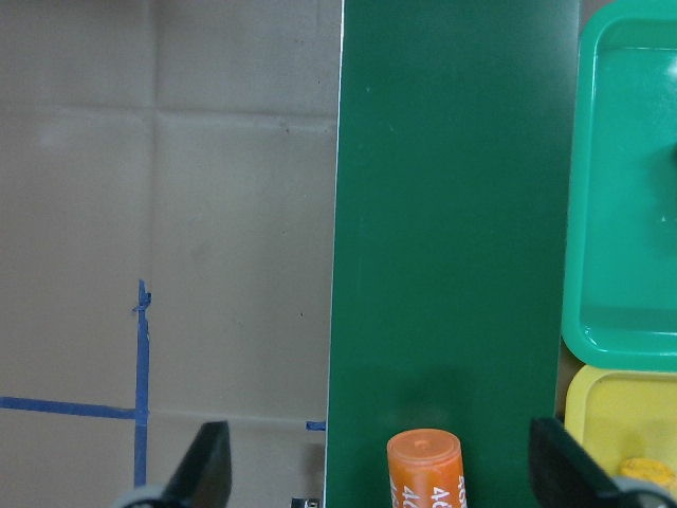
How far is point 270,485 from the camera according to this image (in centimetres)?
40.3

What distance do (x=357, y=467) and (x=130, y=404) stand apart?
20.4 centimetres

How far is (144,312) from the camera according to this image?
1.314 ft

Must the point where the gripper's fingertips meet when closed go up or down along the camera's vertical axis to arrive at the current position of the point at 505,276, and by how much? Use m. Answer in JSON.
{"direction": "up", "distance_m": 0.043}

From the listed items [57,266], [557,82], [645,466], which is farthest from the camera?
[57,266]

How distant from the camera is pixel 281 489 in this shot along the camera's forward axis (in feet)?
1.321

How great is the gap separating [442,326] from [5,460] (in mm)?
391

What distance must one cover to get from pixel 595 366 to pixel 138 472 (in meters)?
0.374

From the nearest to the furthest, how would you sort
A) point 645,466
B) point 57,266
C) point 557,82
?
1. point 557,82
2. point 645,466
3. point 57,266

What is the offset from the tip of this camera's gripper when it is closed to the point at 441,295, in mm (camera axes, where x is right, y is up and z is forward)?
(52, 31, 156)

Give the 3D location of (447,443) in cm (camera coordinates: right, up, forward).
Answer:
(6.3, -11.7, 29.6)

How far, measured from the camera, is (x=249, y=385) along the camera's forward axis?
0.399 m

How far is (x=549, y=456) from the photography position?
0.130 meters

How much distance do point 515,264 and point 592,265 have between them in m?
0.104

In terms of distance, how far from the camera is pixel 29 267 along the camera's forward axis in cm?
40.4

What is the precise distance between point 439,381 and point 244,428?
0.176 metres

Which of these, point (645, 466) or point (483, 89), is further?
point (645, 466)

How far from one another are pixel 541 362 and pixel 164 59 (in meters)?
0.357

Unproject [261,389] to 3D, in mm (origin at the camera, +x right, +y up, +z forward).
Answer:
(-68, -114, 399)

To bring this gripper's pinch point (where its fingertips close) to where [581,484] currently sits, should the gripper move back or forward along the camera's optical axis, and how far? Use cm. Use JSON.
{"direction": "back", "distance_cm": 4.7}

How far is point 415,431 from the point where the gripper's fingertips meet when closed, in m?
0.172

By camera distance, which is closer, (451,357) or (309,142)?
(451,357)

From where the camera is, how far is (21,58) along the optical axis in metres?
0.393

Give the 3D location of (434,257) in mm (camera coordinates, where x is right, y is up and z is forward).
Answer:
(57, -4, 314)

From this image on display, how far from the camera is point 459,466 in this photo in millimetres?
288

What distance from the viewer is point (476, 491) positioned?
0.323 meters

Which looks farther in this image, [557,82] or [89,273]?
[89,273]
